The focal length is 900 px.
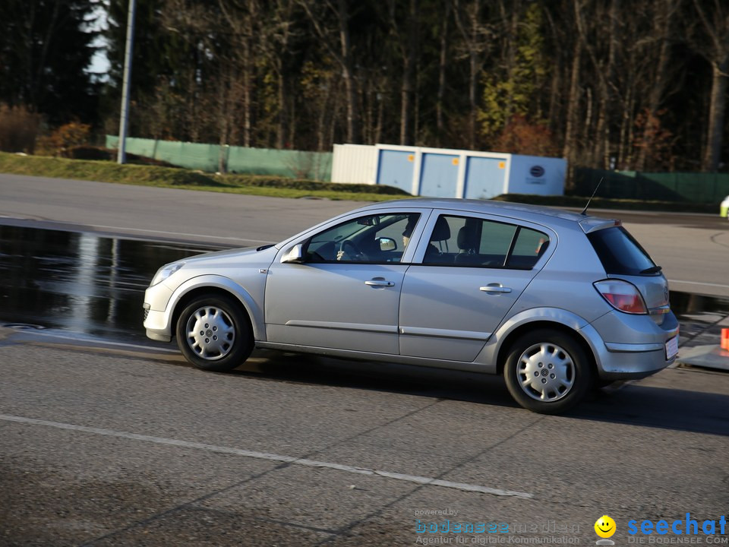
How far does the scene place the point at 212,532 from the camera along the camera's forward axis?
4376 millimetres

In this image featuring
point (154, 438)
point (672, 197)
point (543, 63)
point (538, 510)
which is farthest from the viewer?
point (543, 63)

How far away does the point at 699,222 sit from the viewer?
110 ft

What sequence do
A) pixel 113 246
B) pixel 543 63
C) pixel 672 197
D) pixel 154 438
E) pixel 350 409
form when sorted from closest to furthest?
pixel 154 438 < pixel 350 409 < pixel 113 246 < pixel 672 197 < pixel 543 63

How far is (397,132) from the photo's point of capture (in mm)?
63417

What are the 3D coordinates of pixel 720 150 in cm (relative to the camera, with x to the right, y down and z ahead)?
(2101, -729, 5334)

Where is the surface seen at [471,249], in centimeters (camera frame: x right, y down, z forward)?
(87, -19, 728)

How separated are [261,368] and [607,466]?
3.47 metres

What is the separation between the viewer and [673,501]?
5.14 m

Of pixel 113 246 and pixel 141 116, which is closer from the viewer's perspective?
pixel 113 246

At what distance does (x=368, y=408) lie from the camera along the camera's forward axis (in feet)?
22.6

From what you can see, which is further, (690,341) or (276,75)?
(276,75)

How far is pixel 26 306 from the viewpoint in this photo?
405 inches

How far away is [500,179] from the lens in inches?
1621

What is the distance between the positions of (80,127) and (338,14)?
1567 centimetres

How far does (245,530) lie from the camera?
4408 millimetres

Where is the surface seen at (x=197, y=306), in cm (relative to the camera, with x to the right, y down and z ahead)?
(-144, 29, 780)

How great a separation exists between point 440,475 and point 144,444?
6.10ft

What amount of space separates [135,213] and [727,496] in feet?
64.8

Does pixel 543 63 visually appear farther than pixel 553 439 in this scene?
Yes

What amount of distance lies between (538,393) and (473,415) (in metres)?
0.54

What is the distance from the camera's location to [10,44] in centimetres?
7138

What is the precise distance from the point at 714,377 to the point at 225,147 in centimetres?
4373
